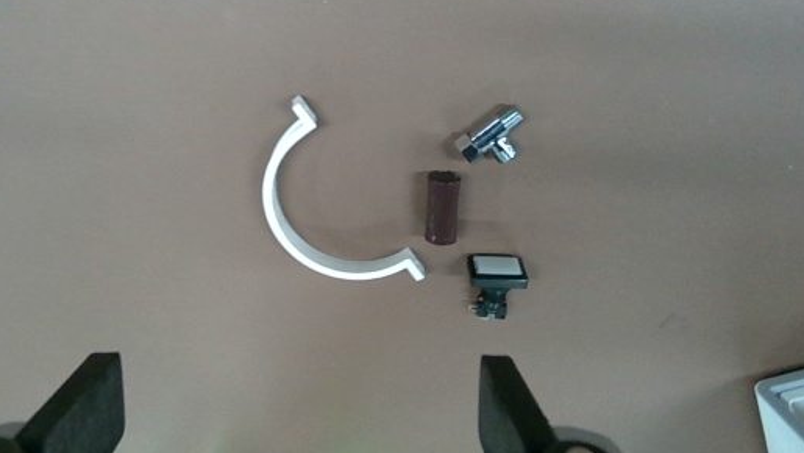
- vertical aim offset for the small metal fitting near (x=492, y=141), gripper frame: 47 mm up
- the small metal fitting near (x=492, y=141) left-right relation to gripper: right
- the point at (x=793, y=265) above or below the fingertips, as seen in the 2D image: above
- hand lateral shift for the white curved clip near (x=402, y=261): 67 mm right
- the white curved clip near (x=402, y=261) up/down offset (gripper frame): 64 mm down
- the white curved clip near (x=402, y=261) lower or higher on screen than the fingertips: higher
